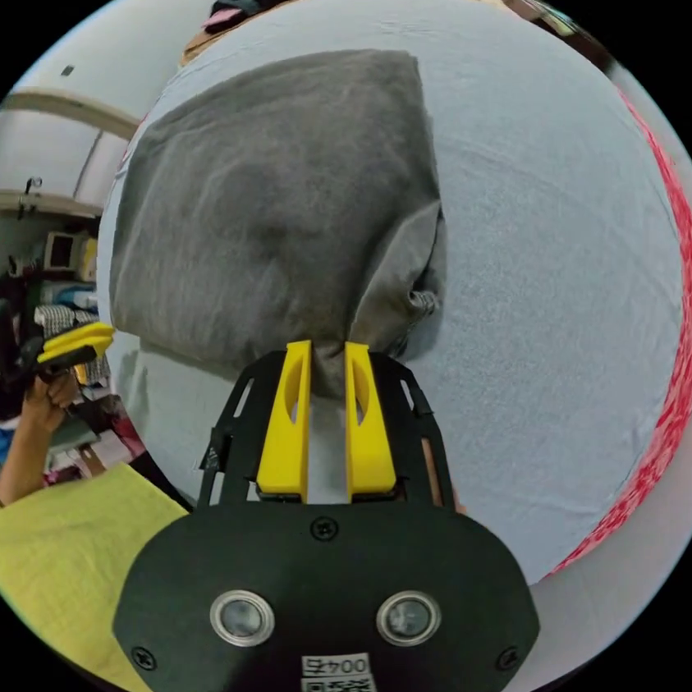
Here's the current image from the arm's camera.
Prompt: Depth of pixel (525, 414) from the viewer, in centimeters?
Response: 14.8 centimeters.

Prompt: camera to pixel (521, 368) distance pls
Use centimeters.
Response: 14.6 centimeters.

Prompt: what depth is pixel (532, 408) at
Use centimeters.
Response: 14.6 centimeters.

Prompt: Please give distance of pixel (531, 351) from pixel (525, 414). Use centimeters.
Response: 5.1 centimeters.

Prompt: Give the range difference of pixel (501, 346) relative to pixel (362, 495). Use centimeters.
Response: 8.9 centimeters.

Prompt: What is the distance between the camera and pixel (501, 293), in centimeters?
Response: 14.3 centimeters.

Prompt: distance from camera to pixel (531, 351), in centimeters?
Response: 14.3 centimeters.

